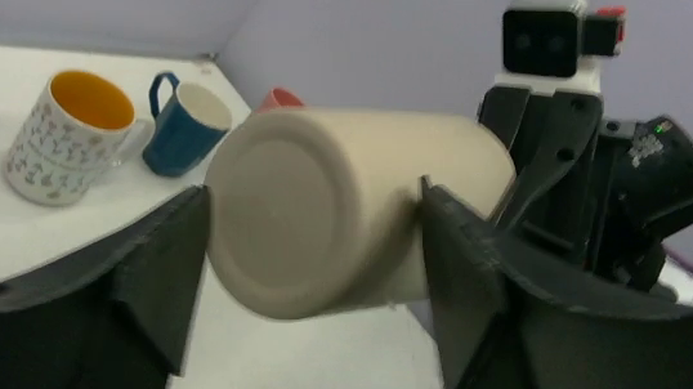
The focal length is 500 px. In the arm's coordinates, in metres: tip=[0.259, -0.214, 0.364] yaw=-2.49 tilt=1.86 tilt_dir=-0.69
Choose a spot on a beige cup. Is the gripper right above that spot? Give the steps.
Beige cup: at (317, 236)
Where the gripper would land: (310, 220)
Gap right in the image ≈ 0.001 m
Gap up in the image ≈ -0.010 m
Image right, in the arm's axes = (cos(yaw), sin(yaw)) = (cos(-2.49), sin(-2.49)) = (-0.795, -0.606)
Image up, in the arm's axes = (-sin(yaw), cos(yaw)) = (0.606, -0.795)
Move = gap right × image right + gap up × image up = 0.001 × (-0.795, -0.606) + (-0.010) × (0.606, -0.795) = (-0.007, 0.007) m
Goal = tip + move = (0.259, -0.214) + (-0.007, 0.007) = (0.252, -0.207) m
Distance to move = √((-0.007)² + 0.007²) = 0.010 m
Lined up (within 0.02 m)? 0.010 < 0.02, so yes
